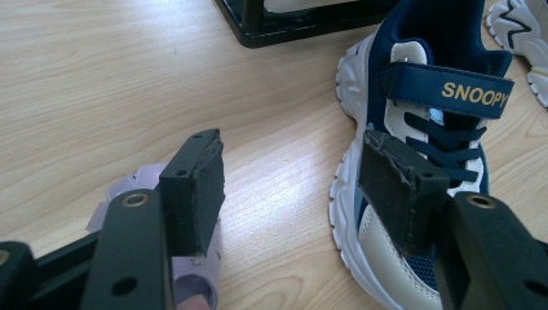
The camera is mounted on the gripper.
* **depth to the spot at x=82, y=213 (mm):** 168
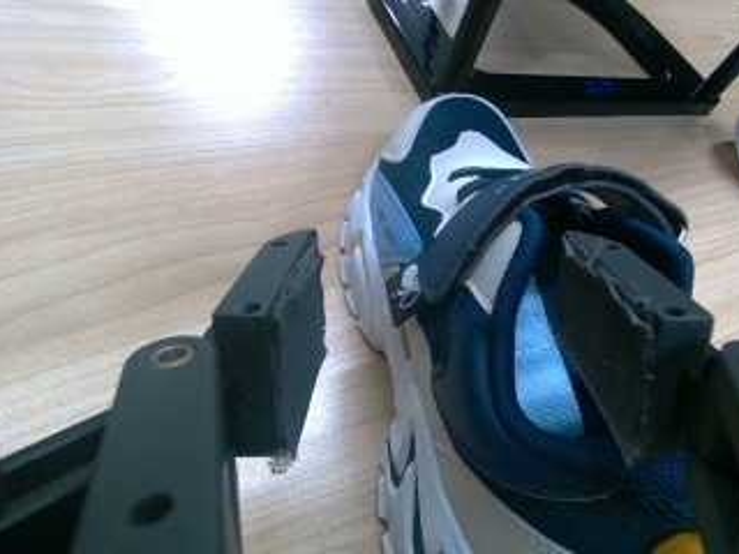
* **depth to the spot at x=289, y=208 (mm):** 229
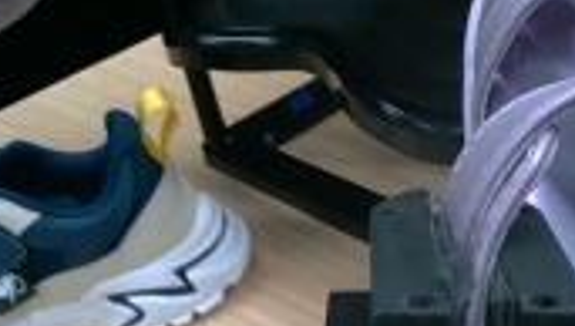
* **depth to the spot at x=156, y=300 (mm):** 374
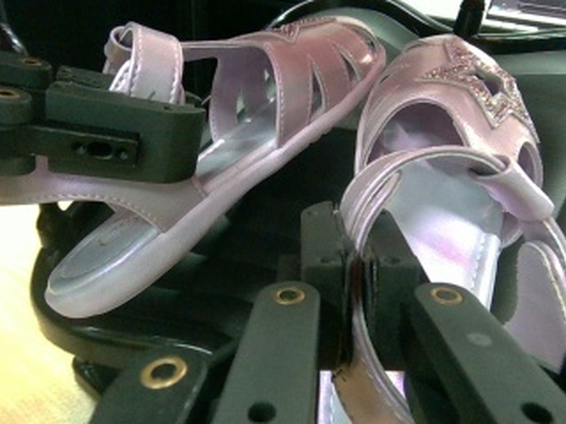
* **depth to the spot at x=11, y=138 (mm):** 97
